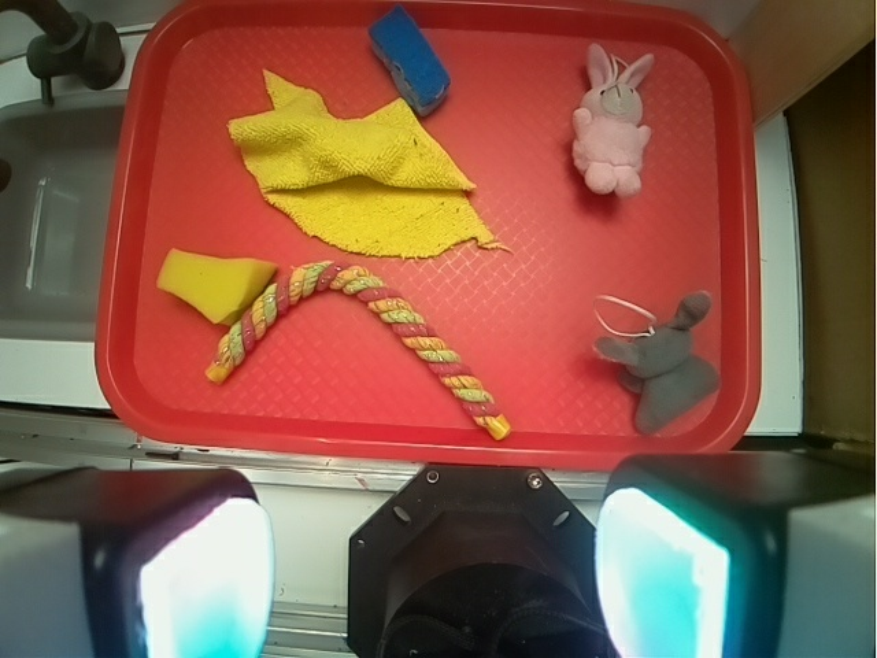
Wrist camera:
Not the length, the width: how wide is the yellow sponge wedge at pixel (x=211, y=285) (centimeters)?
roughly 3.9 cm
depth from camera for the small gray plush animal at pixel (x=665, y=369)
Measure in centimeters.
Roughly 24.6 cm.
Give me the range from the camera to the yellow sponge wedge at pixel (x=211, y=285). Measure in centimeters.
27.8 cm, roughly.
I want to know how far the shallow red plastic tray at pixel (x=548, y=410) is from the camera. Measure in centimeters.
I'd estimate 27.9 cm.
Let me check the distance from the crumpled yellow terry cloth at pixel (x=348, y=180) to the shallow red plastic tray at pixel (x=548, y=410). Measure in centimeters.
Close to 19.3 cm.
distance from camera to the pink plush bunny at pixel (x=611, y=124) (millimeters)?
Maybe 258 mm.
